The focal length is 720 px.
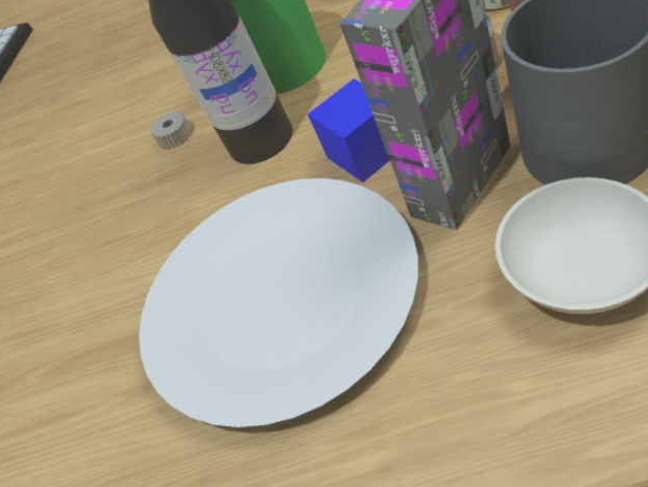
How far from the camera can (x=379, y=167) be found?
553 mm

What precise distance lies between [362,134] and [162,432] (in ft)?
0.808

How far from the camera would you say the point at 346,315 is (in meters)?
0.472

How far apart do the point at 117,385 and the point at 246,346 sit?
9.7cm

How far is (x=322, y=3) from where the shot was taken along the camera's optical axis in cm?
73.7

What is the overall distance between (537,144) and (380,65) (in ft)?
0.427

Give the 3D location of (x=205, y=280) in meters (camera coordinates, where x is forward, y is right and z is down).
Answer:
(0.530, -0.087, 0.027)

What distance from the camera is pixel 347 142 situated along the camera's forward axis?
1.706 ft

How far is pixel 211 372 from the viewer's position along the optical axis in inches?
18.60

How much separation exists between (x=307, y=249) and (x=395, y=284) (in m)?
0.084

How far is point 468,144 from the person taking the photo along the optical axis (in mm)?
469

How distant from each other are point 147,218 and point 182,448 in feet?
0.729

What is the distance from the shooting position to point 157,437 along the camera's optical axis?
0.466 metres

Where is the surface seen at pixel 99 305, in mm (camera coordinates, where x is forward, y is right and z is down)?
(560, -172, 48)

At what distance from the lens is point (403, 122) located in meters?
0.429

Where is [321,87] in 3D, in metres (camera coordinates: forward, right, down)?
(0.646, -0.002, -0.141)

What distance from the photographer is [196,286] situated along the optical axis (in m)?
0.527
